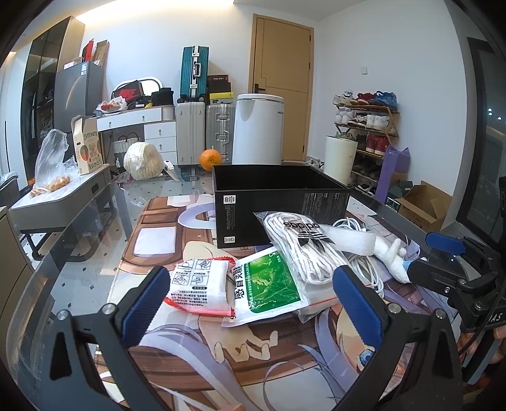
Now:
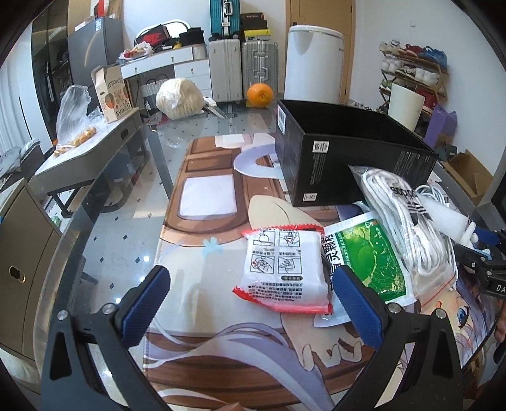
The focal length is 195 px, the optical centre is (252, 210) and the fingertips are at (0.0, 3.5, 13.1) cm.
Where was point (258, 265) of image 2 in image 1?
[178, 280]
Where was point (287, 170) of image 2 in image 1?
[215, 221]
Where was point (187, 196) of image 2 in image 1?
[140, 241]
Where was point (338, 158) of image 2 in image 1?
[248, 207]
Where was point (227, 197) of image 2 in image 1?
[169, 242]
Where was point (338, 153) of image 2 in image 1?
[246, 203]
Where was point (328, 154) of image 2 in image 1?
[237, 204]
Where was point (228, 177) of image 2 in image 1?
[172, 228]
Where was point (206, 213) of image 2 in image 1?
[152, 253]
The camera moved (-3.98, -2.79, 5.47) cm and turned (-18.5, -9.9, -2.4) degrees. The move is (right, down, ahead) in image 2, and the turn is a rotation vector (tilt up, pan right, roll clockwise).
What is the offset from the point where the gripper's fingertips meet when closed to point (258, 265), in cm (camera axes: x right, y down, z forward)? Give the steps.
Match in image 1: (178, 280)
Lens distortion: too large to triangulate
Depth ≈ 11.4 cm
Right of the camera ≈ 0.4 cm
Down from the camera ≈ 3.4 cm
From the fingertips = (right, down, depth) - fingertips = (0.4, 3.4, 11.4) - (0.0, 3.5, 13.1) = (0.4, -0.1, -1.7) cm
Is that point where the fingertips would close? yes
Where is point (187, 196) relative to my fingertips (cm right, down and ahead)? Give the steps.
Match in image 1: (140, 241)
Lens distortion: too large to triangulate
Depth ≈ 19.6 cm
Right of the camera ≈ -6.8 cm
Down from the camera ≈ -1.4 cm
From the fingertips = (right, down, depth) - fingertips = (-6.8, -1.4, 19.6) - (0.0, 3.5, 13.1) = (-6.8, -4.9, 6.5) cm
Is that point where the fingertips would close? no
